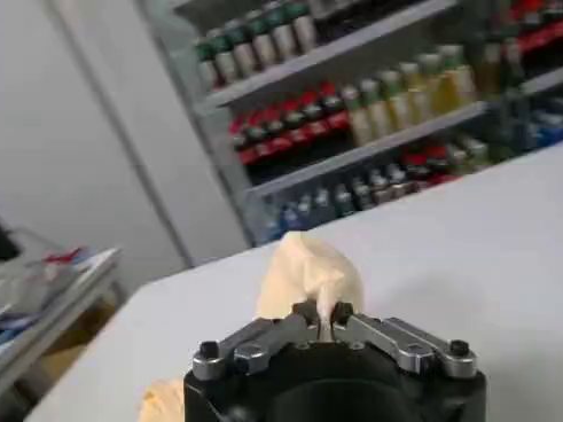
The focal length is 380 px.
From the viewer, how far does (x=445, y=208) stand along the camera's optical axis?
525mm

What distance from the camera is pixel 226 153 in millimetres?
1424

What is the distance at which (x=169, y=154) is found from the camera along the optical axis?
2.056 meters

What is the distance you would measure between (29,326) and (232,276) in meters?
0.510

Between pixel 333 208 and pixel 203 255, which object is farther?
pixel 203 255

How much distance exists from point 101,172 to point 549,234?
2177 mm

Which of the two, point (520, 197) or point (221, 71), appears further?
point (221, 71)

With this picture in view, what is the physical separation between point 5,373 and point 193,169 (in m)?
1.439

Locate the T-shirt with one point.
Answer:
(304, 274)

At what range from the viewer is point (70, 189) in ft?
7.163

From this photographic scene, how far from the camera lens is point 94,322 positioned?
7.328ft

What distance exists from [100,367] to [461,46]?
4.364ft

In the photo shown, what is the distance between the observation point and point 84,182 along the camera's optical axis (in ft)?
7.084

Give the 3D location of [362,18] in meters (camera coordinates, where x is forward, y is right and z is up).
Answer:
(1.251, 0.272, 0.640)

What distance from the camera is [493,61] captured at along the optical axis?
1.114 m

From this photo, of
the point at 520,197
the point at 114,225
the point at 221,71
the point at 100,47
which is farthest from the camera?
the point at 114,225

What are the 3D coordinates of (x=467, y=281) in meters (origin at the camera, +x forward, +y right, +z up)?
(0.370, 0.187, -0.071)

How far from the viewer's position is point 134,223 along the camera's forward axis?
2.211m
